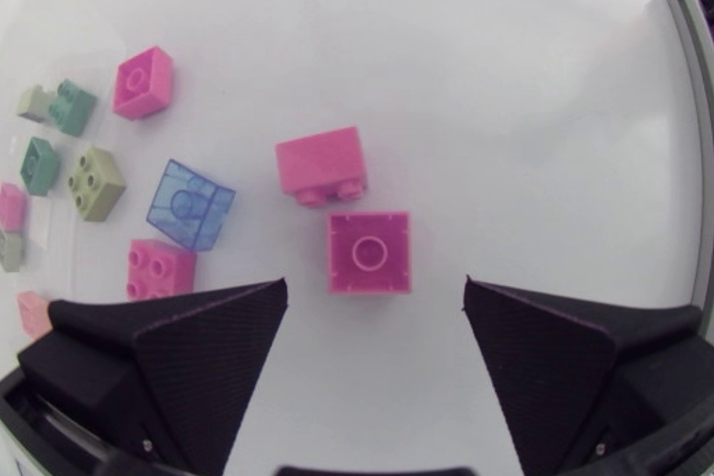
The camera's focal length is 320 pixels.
[request] Could you tell me whether the stud-up pink brick at (370, 251) would fit into a gap 2 cm wide?
[reply] No.
[request] Measure the straight-line distance from the tipped pink brick at (322, 164) to the stud-up pink brick at (370, 251).
[reply] 3.8 cm.
[request] How far off is the flat pink brick at (159, 268) from whoever took this picture?
[reply] 12.1 cm.
